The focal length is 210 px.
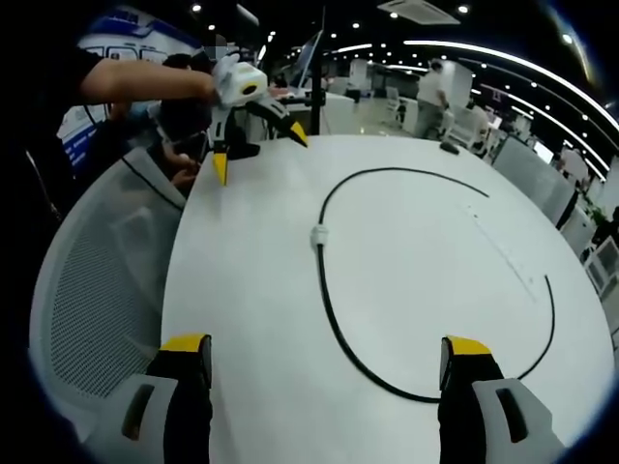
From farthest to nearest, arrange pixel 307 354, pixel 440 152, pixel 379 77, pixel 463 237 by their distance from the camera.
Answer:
pixel 379 77 → pixel 440 152 → pixel 463 237 → pixel 307 354

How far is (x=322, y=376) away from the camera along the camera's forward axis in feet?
0.546

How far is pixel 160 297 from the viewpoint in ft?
0.738

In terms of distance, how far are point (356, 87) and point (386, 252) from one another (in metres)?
6.079

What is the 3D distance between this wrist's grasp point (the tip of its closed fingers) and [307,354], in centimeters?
8.1

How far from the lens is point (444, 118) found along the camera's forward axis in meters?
2.500

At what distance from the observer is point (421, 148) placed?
2.196 feet

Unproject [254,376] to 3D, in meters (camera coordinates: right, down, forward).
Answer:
(-0.061, 0.135, 0.162)

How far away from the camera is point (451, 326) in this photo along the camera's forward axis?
199mm

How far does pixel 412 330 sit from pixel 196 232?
0.346 metres

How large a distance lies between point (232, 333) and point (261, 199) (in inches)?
9.80

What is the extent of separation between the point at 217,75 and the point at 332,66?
19.615 feet

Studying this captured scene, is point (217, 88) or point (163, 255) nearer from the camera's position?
point (217, 88)

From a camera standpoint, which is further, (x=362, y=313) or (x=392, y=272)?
(x=392, y=272)

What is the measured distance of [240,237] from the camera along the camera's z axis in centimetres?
29.7

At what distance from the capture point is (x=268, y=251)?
0.916 ft

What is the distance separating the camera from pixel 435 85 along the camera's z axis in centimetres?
209.8

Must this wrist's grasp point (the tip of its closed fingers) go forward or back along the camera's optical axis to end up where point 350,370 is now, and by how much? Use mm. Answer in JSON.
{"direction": "forward", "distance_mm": 45}

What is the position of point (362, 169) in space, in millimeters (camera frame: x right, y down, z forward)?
(112, -170, 474)

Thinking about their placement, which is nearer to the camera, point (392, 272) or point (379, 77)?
point (392, 272)

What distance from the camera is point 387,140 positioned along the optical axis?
680 mm

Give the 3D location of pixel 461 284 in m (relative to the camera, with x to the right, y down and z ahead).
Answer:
(0.214, 0.067, 0.242)

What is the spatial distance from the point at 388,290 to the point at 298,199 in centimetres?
22.5

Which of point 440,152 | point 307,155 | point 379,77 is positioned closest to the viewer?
point 307,155

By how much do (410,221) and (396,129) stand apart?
4426 mm

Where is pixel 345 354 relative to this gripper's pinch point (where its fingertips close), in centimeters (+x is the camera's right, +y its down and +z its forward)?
(2.6, 5.5, 5.8)

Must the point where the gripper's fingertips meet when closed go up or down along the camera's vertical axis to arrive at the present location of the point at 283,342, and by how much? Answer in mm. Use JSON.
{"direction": "down", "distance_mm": 46}
